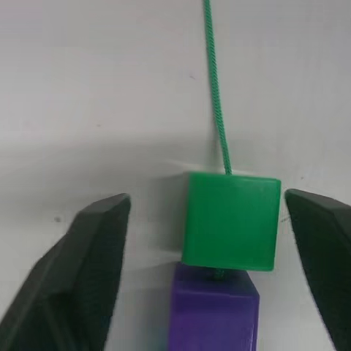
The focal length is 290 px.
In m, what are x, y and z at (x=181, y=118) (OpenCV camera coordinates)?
(0.003, -0.024, 0.125)

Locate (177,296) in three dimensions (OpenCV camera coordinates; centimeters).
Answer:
(0.1, 4.0, 9.5)

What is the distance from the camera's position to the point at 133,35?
4.92 inches

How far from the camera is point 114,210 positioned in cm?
8.5

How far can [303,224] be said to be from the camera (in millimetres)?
86

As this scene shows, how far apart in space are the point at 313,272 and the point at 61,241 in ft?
0.223

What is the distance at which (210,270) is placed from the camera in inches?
4.30

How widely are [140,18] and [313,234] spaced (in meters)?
0.110

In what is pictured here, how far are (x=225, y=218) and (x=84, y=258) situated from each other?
0.046 meters

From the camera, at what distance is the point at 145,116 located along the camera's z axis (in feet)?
0.412

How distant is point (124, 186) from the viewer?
0.412 ft

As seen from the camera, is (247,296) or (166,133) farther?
(166,133)

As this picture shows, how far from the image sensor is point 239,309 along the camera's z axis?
94 mm

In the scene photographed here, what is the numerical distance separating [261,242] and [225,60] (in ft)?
0.257

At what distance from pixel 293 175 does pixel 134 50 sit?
0.286ft

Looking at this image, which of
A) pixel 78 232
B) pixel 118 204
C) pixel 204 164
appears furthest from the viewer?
pixel 204 164

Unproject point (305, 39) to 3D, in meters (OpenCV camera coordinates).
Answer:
(0.057, -0.059, 0.124)

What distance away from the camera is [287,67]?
0.125m

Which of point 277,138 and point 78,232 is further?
point 277,138

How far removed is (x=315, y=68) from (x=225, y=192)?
3.03 inches

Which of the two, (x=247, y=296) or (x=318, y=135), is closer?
(x=247, y=296)

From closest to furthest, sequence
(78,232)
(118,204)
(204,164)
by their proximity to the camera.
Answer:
(78,232) → (118,204) → (204,164)

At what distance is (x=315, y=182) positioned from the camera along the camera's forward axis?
0.407 ft
